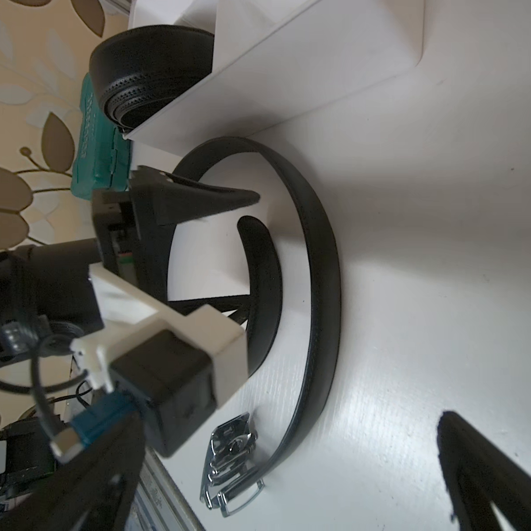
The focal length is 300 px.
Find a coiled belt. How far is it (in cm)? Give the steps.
Location: (151, 65)
Opposite edges: (95, 102), (198, 28)
Size in the image = sqrt((198 - 95)**2 + (102 - 28)**2) = 127 px
True size ~ 11.8 cm
Depth = focal length * true size / size in the image = 300 * 11.8 / 127 = 27.9 cm
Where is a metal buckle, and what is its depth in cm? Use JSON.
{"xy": [231, 463], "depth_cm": 25.8}
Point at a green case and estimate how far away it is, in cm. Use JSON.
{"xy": [96, 151], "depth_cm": 52.9}
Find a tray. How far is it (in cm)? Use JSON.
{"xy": [293, 74], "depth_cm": 20.5}
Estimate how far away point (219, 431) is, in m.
0.270
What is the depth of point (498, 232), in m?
0.155
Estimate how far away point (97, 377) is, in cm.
11.7
